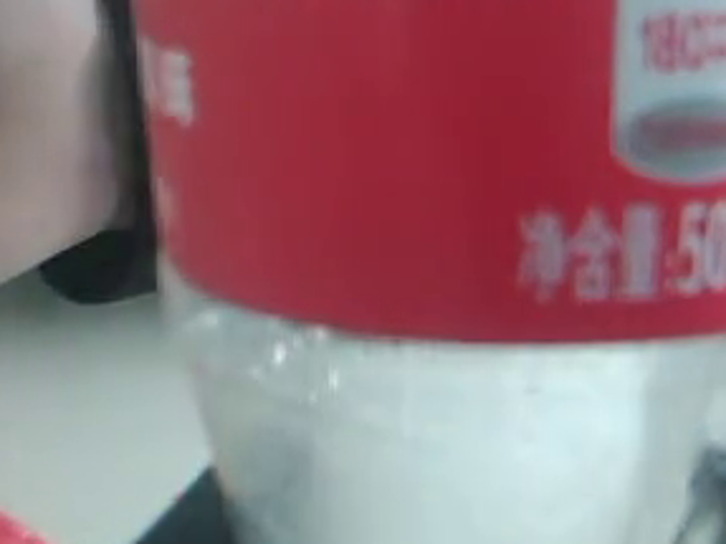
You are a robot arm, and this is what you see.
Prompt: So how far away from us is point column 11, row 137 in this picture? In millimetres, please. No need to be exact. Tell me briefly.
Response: 257mm from the camera.

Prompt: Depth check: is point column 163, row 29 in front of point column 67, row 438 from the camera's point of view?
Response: yes

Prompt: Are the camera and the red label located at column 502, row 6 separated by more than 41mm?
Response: yes

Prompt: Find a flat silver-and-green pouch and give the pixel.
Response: I don't see a flat silver-and-green pouch.

